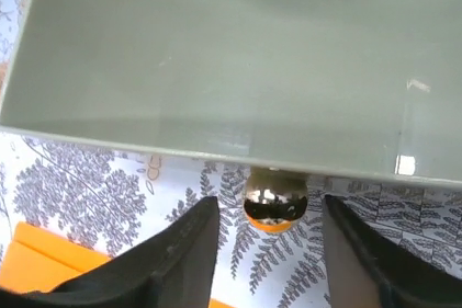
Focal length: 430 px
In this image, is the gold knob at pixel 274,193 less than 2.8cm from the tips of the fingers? yes
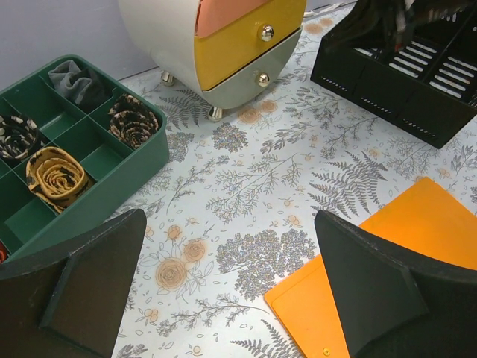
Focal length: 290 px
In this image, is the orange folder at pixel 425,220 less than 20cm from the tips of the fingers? no
